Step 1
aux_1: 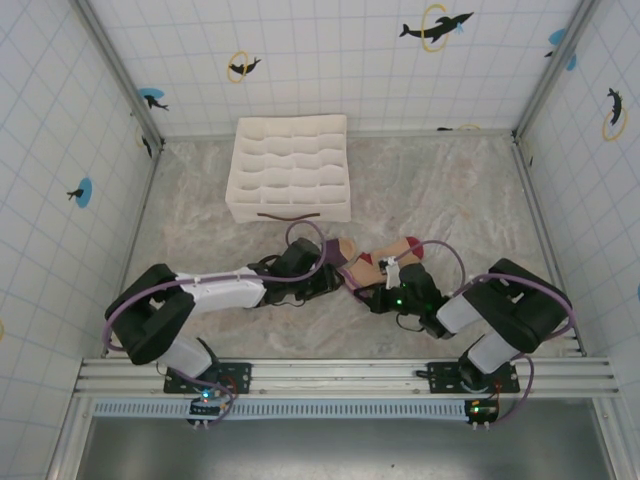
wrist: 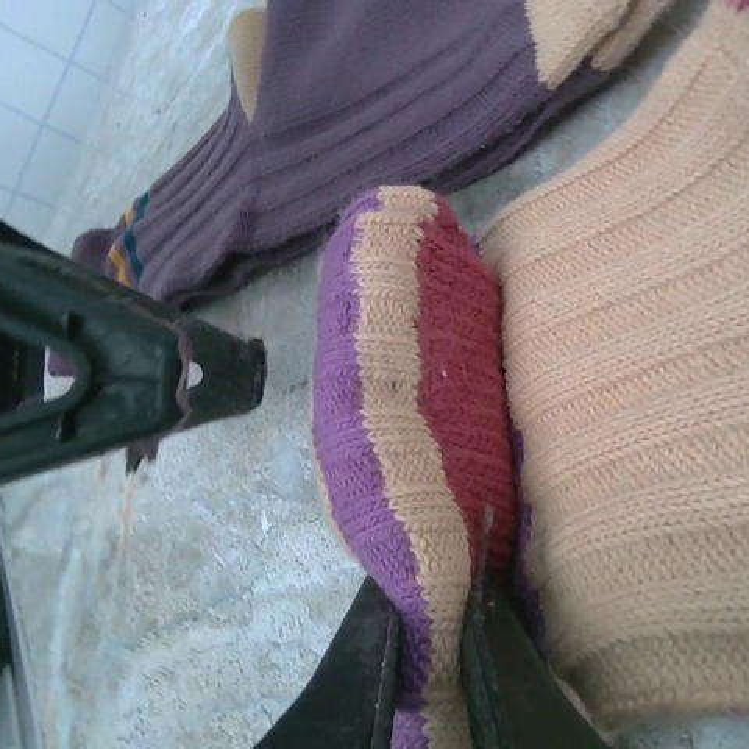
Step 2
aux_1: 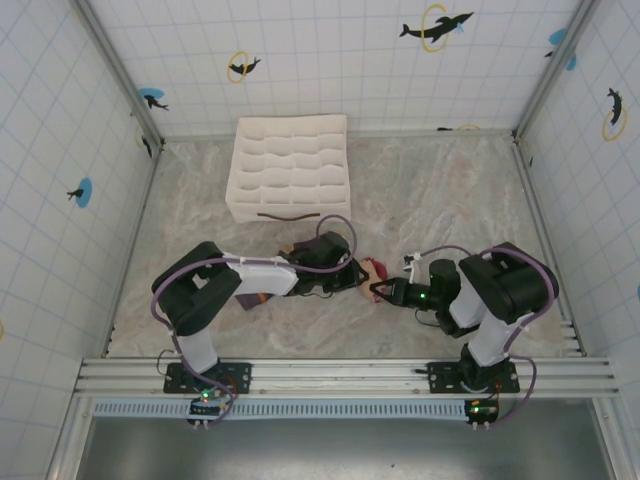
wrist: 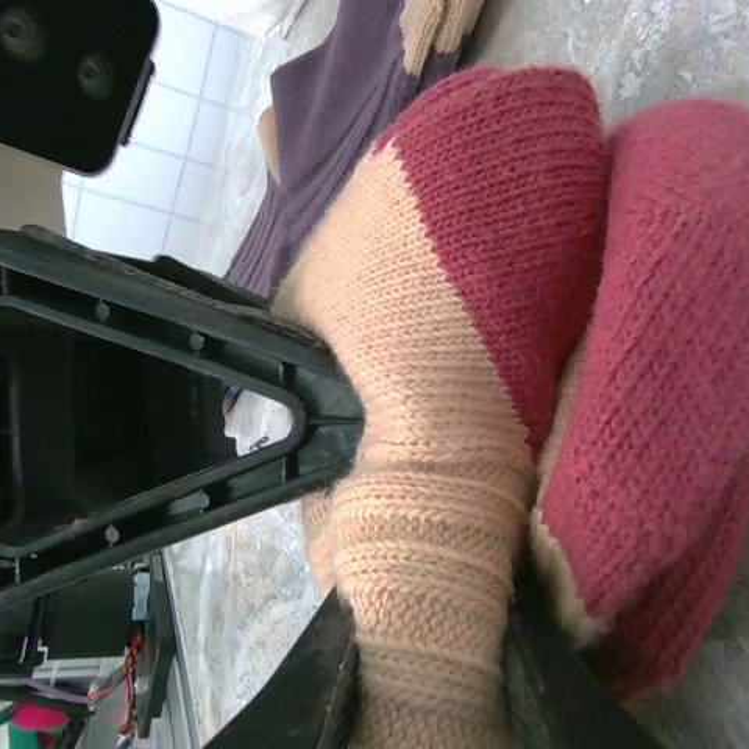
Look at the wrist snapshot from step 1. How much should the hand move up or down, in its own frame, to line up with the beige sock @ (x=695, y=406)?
3.6 cm up
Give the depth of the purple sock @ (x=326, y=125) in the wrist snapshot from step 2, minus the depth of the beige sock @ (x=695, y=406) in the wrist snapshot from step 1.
14.9 cm
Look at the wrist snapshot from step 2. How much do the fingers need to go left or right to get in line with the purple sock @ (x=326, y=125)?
3.8 cm to the left
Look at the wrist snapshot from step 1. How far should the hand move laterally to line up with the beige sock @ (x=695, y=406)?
3.3 cm to the right
